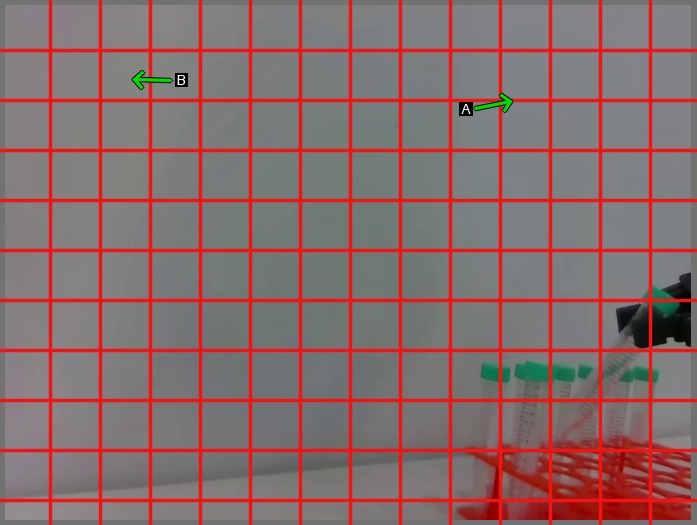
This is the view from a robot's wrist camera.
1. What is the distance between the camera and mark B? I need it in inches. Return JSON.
{"answer_in": 18.3}
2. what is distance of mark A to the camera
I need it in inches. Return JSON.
{"answer_in": 24.7}
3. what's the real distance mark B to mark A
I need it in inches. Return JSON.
{"answer_in": 13.8}
